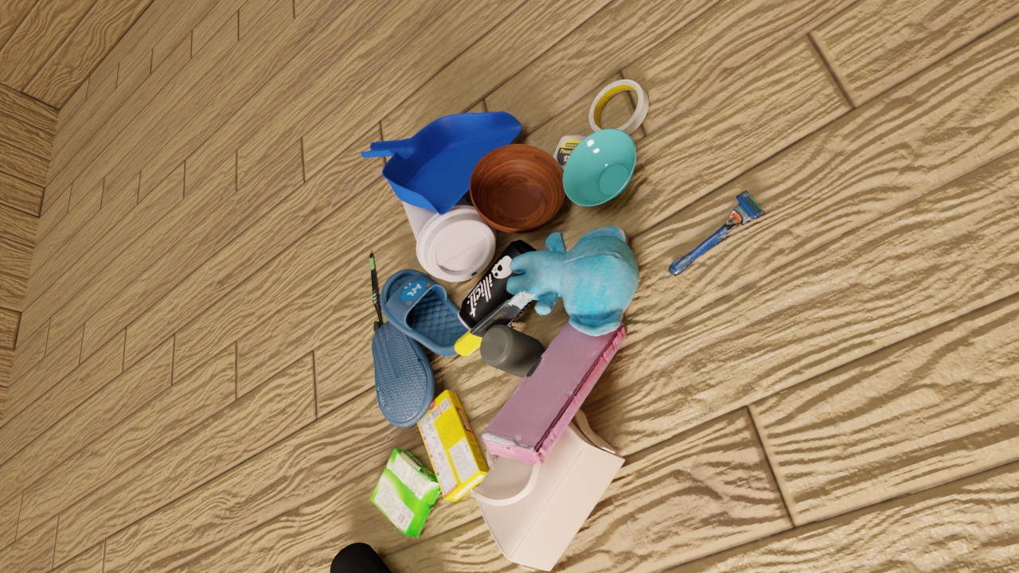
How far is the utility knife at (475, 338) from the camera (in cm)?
101.8
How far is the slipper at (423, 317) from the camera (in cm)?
118.6
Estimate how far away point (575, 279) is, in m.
0.942
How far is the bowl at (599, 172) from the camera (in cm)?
106.2
